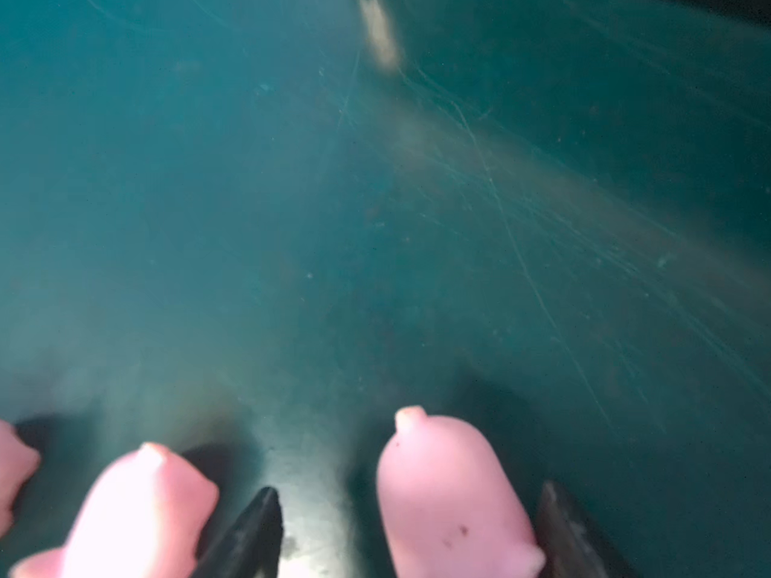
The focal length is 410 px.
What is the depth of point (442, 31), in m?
0.151
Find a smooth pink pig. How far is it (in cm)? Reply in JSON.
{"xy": [449, 530], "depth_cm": 8.1}
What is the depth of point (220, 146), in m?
0.160
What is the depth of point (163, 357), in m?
0.141
